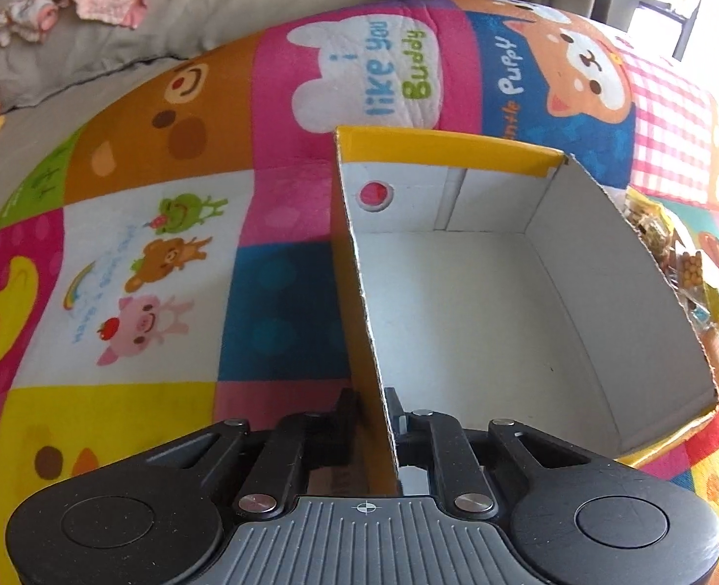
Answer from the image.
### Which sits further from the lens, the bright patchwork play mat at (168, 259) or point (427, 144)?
The bright patchwork play mat at (168, 259).

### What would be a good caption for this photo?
A gripper at the edge of an empty box on a bright cartoon-animal patchwork.

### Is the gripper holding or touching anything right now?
Its fingers are on either side of one wall of an open cardboard box, apparently gripping it.

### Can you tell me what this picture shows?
A black and grey gripper is at the side of an empty, open cardboard box with a white inside and yellow edges, in front of a colourful patchwork fabric printed with cartoon animals, with some small packets off to the right.

